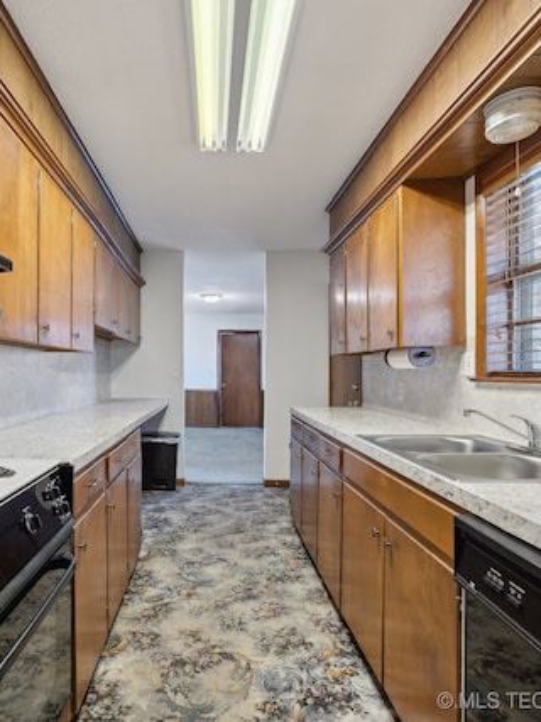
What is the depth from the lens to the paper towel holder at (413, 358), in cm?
257.8
